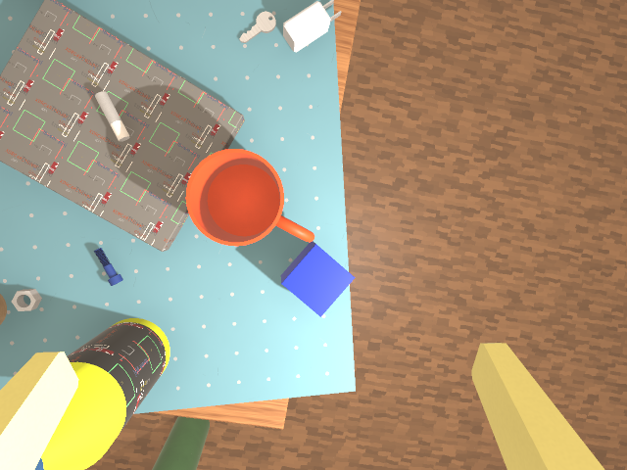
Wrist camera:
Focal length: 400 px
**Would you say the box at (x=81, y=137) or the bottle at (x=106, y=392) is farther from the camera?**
the box

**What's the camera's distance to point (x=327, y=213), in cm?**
roughly 40.6 centimeters

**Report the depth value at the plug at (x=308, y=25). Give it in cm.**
roughly 36.8 centimeters

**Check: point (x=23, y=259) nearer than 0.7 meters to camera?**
yes

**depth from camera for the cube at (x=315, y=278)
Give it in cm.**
roughly 36.0 centimeters

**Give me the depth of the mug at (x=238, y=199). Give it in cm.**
roughly 39.3 centimeters

